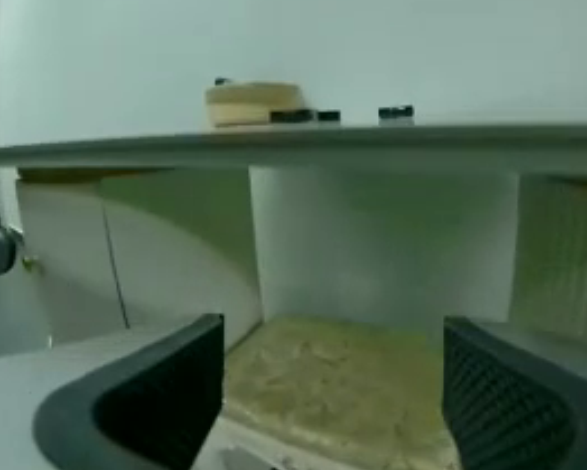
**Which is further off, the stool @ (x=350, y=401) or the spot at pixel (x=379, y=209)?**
spot at pixel (x=379, y=209)

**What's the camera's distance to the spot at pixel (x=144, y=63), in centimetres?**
102.4

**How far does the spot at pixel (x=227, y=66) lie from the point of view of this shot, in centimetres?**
83.7

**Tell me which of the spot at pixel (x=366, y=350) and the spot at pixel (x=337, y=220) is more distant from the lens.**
spot at pixel (x=337, y=220)

